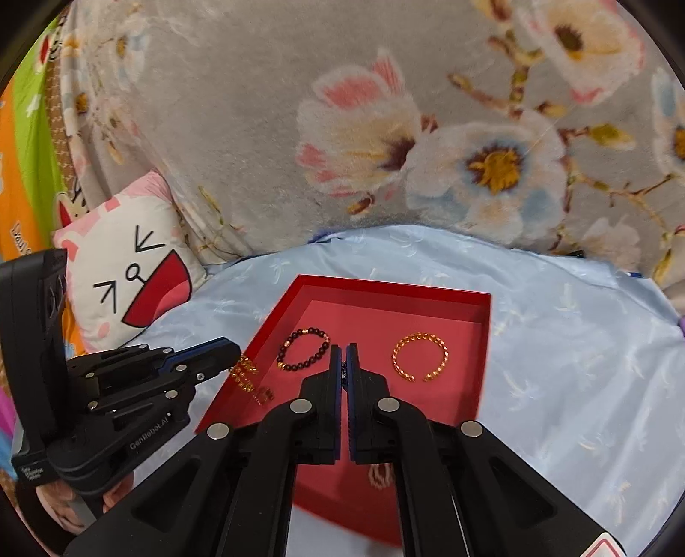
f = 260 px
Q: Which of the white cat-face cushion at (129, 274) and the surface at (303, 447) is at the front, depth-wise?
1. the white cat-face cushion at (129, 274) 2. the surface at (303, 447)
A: 2
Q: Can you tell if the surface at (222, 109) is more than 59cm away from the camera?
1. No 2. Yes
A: 1
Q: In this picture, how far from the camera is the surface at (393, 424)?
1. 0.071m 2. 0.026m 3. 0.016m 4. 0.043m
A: 1
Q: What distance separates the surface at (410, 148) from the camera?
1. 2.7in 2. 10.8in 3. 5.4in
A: 2
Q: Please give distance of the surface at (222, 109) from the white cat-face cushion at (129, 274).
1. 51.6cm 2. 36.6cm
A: 2
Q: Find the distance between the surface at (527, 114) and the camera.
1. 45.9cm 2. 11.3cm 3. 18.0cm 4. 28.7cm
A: 3
